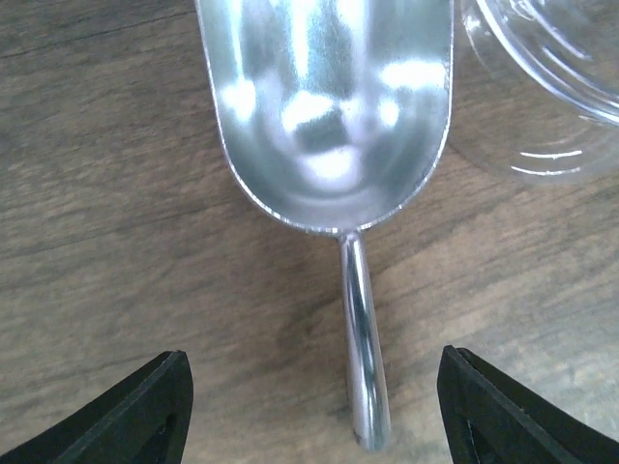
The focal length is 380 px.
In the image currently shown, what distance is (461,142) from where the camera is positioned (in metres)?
0.125

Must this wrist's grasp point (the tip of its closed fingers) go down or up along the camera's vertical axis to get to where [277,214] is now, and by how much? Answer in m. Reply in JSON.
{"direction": "up", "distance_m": 0.040}

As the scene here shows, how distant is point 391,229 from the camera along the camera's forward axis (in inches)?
4.91

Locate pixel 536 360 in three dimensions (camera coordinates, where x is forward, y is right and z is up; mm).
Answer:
(120, 71, -40)

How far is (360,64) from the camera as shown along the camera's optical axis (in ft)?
0.334

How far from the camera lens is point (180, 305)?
0.418 ft

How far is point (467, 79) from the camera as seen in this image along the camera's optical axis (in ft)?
0.412

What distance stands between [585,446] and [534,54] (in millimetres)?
120

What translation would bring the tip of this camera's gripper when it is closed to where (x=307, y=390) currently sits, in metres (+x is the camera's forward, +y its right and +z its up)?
(0.028, -0.003, -0.016)

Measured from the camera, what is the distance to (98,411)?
64mm

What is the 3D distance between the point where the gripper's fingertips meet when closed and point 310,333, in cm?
3.0

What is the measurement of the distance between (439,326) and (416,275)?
0.018 meters

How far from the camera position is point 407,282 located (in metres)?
0.124

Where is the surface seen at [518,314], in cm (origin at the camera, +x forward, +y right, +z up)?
(12.1, 6.6, -2.6)

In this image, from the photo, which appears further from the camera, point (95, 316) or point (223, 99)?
point (95, 316)

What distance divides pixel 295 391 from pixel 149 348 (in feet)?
0.169

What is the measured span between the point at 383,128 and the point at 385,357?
0.235 feet

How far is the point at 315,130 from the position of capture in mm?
106

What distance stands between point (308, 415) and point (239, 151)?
0.086 metres

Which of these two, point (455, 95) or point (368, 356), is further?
point (455, 95)

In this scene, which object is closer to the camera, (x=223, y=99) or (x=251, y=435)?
(x=223, y=99)

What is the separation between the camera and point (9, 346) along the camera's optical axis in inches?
5.12

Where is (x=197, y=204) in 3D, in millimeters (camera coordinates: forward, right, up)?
(129, -39, 11)

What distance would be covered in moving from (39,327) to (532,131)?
18.0 cm

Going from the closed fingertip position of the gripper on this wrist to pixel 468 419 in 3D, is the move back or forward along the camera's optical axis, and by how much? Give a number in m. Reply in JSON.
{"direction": "back", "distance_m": 0.019}
